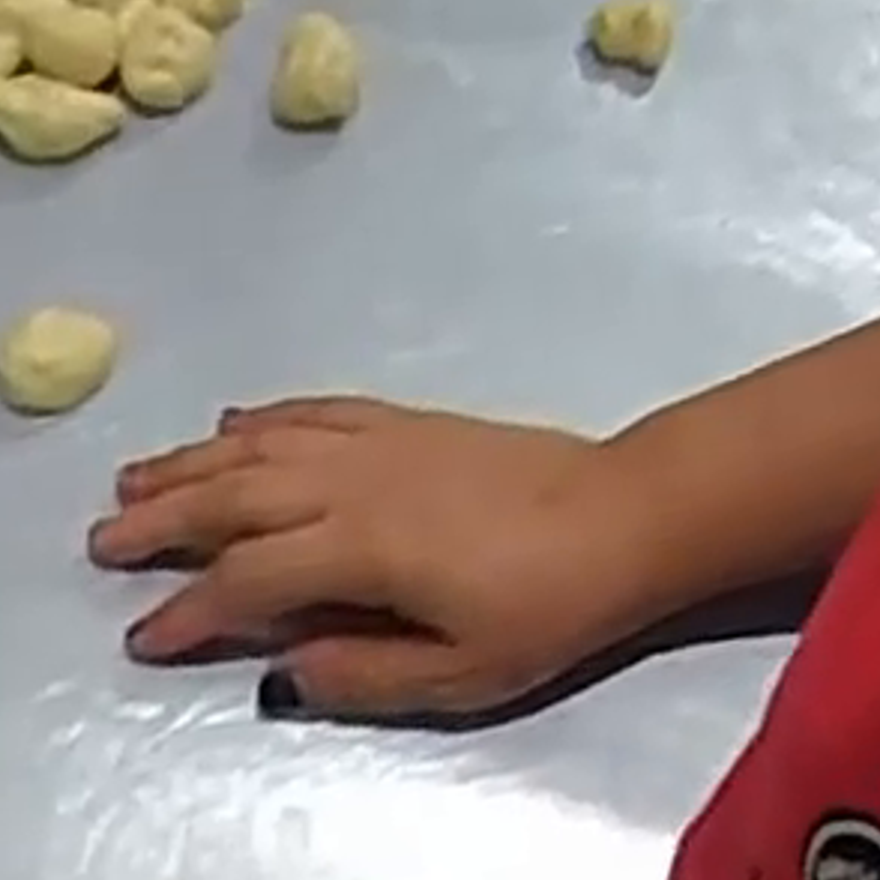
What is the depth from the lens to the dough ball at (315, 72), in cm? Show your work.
Opposite edges: (317, 12), (317, 131)
Physical size across the view ≈ 3.9 cm
Size in pixels = 131 - 12 = 119 px
Focal length ≈ 2000 px
Depth = focal length * physical size / size in pixels = 2000 * 3.9 / 119 = 65.5 cm
